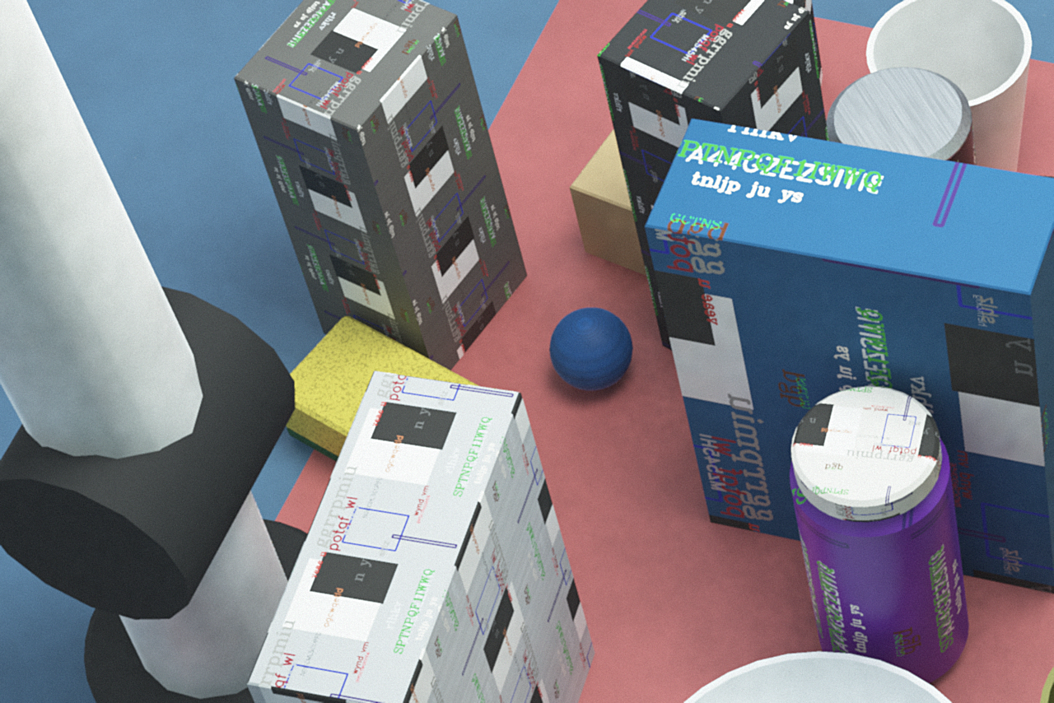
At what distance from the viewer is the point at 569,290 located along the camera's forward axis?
1.649 m

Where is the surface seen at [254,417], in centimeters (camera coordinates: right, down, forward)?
(-11.4, 2.8, 139.8)

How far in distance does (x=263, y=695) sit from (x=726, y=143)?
305mm

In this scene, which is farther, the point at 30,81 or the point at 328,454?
the point at 328,454

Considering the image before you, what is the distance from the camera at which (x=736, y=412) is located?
4.815 ft

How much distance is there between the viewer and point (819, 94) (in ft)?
4.889

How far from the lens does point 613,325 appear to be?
1.585 metres

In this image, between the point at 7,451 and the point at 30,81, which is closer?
the point at 30,81

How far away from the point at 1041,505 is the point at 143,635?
39.4 centimetres

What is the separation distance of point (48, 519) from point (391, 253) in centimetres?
24.7

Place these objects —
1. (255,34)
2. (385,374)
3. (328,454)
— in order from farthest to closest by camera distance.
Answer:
1. (255,34)
2. (328,454)
3. (385,374)

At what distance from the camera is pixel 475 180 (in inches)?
62.24

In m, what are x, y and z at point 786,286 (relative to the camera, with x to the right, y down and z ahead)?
(0.107, -0.027, 1.379)

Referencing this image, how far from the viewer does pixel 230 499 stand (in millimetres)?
1389

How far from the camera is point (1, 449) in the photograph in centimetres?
165.0

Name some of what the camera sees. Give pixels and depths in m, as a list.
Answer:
- jar (880,531): 1.376 m
- ball (590,348): 1.578 m

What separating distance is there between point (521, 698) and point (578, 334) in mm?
225

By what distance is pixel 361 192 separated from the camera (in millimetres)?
1521
